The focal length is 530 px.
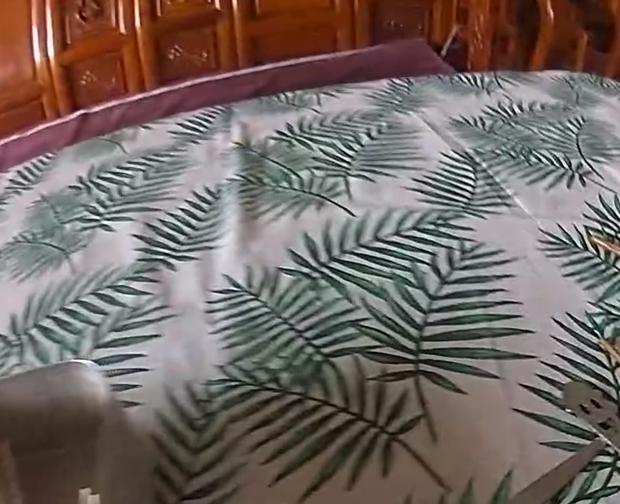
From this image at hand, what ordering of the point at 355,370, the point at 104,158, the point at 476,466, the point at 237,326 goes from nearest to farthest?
the point at 476,466
the point at 355,370
the point at 237,326
the point at 104,158

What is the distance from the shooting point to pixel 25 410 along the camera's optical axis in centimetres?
21.3

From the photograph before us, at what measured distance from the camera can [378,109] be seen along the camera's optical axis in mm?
537

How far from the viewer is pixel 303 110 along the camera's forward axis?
1.824ft

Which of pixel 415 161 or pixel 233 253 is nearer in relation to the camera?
pixel 233 253

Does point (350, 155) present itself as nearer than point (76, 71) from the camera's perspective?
Yes

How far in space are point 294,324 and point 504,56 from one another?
2.432 ft

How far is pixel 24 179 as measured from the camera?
1.808 ft

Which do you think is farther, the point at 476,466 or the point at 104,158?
the point at 104,158

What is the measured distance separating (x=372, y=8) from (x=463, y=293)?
1053 mm

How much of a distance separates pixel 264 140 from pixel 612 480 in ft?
1.360

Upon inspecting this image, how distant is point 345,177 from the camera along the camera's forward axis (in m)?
0.419

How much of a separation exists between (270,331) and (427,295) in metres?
0.089

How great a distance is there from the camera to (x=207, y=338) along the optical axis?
287mm

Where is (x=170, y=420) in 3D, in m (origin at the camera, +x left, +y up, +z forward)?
(0.071, -0.077, 0.245)

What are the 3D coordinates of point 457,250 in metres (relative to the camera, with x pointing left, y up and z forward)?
(-0.091, 0.002, 0.324)

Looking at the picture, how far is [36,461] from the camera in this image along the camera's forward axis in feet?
0.736

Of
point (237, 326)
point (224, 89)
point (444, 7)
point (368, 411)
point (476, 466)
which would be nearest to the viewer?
point (476, 466)

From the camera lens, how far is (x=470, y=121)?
497 mm

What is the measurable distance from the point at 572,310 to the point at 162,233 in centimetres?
28.5

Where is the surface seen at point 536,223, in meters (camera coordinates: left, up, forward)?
(-0.152, 0.023, 0.341)

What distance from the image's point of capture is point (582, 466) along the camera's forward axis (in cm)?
18.9

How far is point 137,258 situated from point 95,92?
39.14 inches
